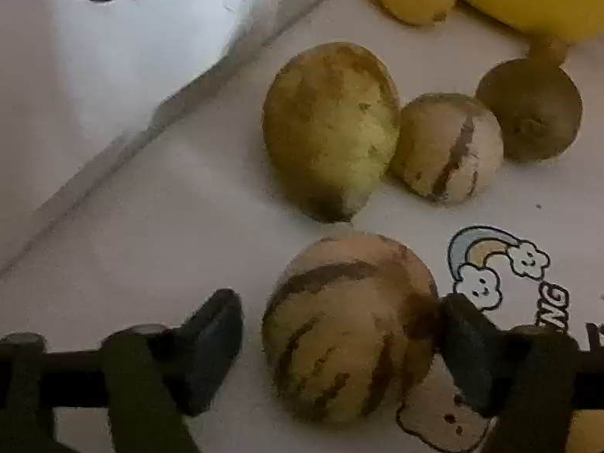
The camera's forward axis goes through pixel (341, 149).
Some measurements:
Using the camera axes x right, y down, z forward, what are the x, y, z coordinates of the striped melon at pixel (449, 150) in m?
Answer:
(0.042, -0.006, 0.221)
